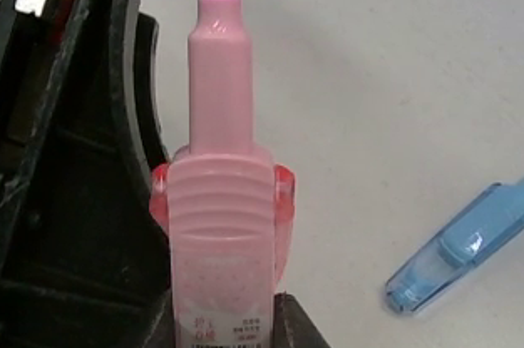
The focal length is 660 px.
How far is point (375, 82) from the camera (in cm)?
38.2
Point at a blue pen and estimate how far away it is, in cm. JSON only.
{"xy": [499, 213], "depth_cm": 32.5}
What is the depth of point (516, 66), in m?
0.37
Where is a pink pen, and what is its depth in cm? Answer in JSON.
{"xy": [220, 199], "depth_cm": 11.4}
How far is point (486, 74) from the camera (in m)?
0.37
